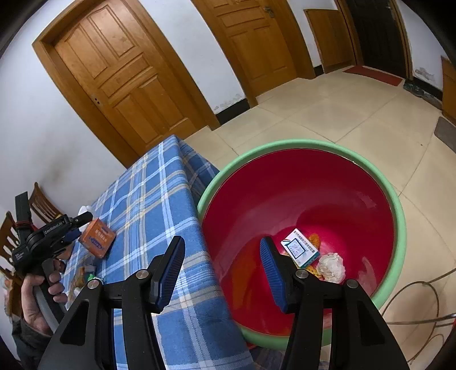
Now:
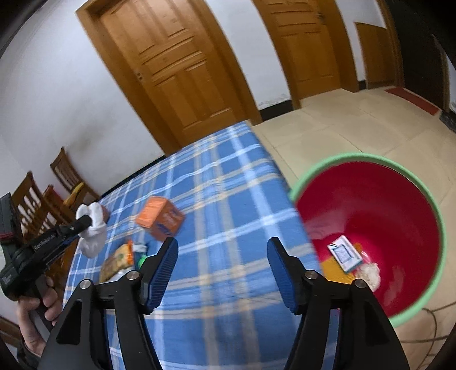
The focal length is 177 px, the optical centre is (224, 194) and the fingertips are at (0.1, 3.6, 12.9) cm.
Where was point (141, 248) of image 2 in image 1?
[90, 268]
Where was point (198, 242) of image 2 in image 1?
[125, 258]
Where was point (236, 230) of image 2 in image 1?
[147, 245]
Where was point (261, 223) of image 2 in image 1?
[165, 235]
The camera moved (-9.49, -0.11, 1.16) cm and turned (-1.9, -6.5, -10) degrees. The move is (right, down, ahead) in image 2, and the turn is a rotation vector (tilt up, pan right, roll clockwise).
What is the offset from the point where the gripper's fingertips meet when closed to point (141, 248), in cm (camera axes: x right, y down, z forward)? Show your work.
In image 1: (90, 268)
Lens distortion: too large to triangulate
Depth ≈ 22.7 cm
Right of the camera ≈ -12.0 cm
Down from the camera ≈ 7.8 cm
From the fingertips = (right, down, depth) − fingertips = (-12.0, 7.8, 22.7) − (0.1, 3.6, 12.9) = (-12.1, 4.2, 9.8) cm
Would closing now pinch that exact spot? no
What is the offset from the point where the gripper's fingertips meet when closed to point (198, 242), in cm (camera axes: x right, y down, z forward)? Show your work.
In image 1: (125, 258)
Lens distortion: too large to triangulate
Depth ≈ 21.2 cm
Right of the camera ≈ -3.2 cm
Down from the camera ≈ 5.9 cm
From the fingertips = (right, down, depth) − fingertips = (-3.2, 5.9, 21.2) − (0.1, 3.6, 12.9) = (-3.3, 2.3, 8.3) cm
Would closing now pinch that exact spot? no
